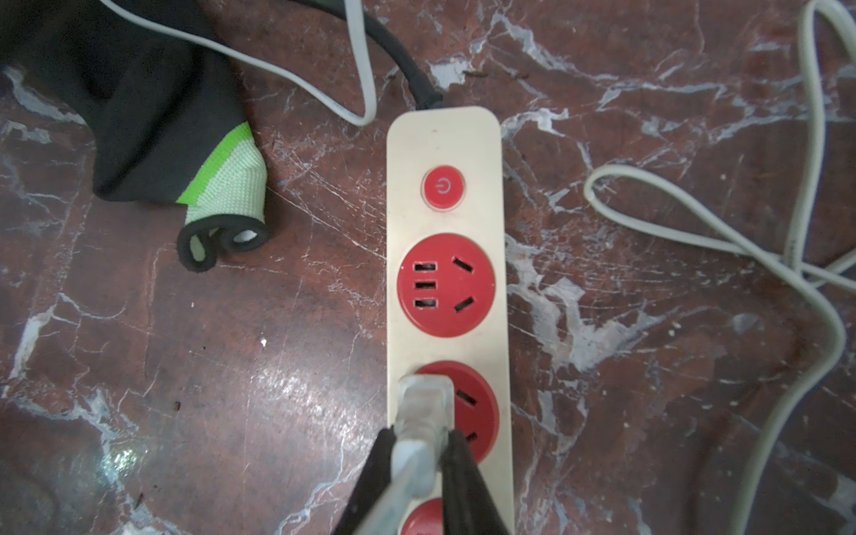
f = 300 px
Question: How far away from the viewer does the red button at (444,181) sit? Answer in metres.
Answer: Close to 0.12 metres.

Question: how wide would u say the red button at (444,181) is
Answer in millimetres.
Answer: Around 16 millimetres across.

